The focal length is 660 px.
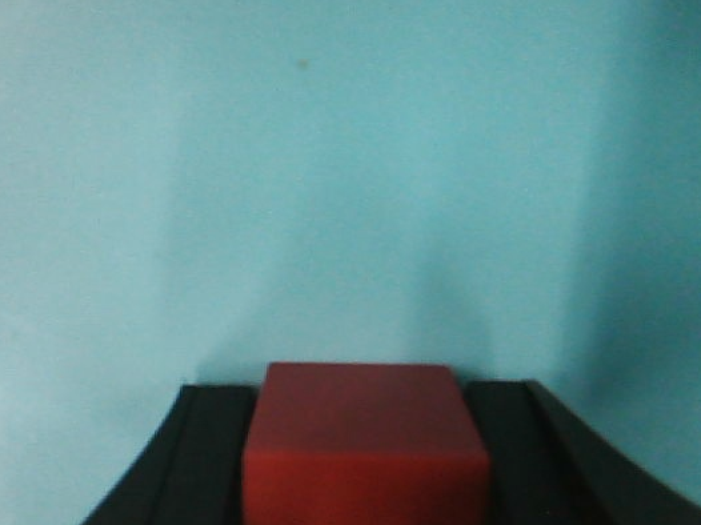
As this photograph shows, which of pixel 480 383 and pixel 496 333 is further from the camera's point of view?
pixel 496 333

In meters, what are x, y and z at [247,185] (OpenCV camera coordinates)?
(-0.020, -0.015, 0.130)

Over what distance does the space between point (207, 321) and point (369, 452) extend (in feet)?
0.181

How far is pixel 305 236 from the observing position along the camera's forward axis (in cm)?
13.3

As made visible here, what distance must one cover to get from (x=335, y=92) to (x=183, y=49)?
2.9 cm

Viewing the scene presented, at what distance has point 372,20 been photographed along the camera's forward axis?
0.126 meters

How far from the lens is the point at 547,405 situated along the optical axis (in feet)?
0.344

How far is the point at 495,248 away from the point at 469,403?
0.037m

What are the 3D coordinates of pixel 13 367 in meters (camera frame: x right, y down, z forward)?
(-0.067, 0.021, 0.134)

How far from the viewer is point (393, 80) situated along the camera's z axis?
12.8 centimetres

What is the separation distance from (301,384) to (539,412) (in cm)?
4.0

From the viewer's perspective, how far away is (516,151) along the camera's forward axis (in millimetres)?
133

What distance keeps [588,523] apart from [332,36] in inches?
3.66

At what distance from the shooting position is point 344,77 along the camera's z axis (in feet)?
0.418

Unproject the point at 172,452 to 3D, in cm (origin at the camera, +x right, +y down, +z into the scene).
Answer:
(-2.6, 2.7, 9.6)

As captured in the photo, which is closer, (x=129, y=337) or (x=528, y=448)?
(x=528, y=448)

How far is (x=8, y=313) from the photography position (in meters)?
0.132

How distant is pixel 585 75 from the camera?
0.131 metres

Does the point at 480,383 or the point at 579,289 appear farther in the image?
the point at 579,289

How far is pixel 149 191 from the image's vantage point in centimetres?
12.9
